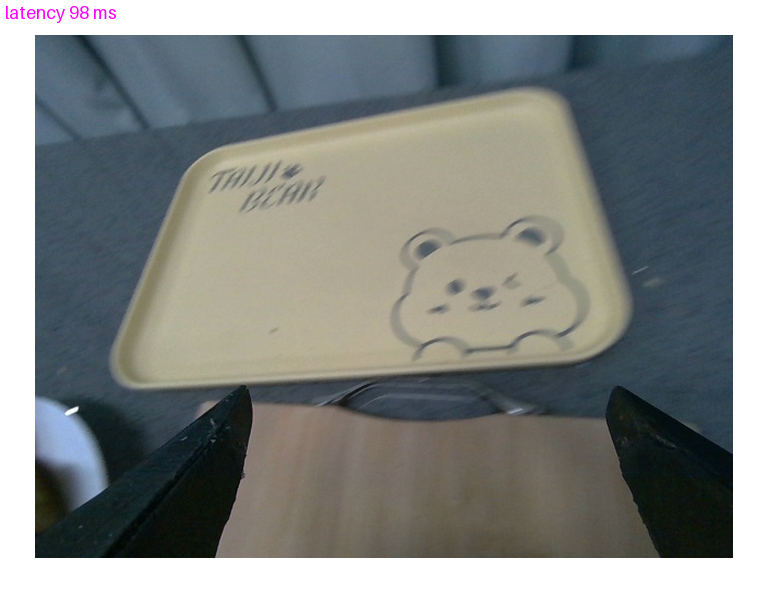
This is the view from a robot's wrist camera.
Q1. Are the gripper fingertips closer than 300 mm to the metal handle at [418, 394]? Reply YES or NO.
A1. YES

